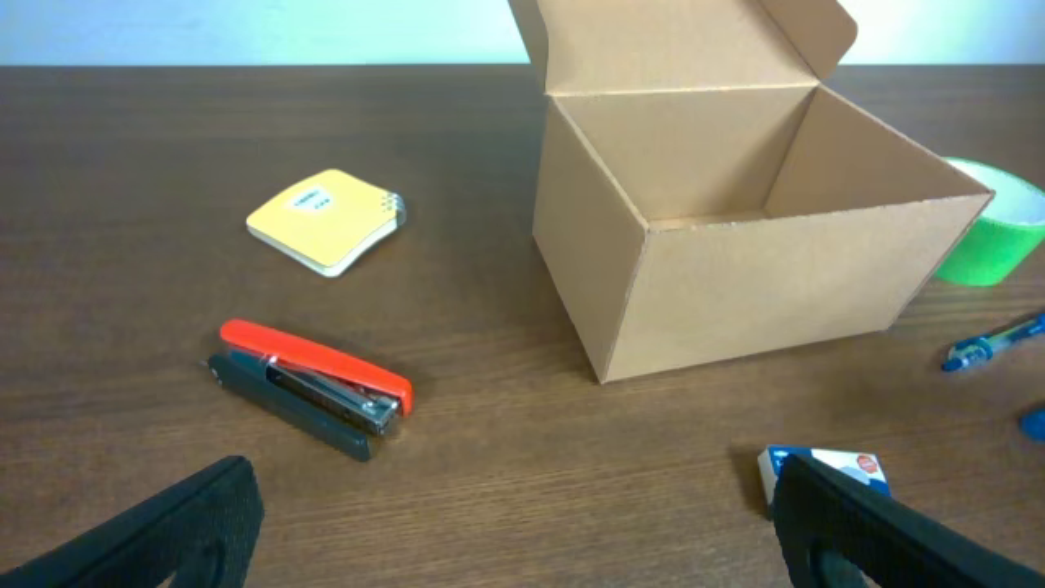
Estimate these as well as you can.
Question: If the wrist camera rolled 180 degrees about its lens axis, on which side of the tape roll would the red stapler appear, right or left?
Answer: right

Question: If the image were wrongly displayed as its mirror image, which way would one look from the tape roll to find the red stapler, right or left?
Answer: right

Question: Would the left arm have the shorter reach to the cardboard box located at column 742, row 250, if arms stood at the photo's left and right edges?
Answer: no

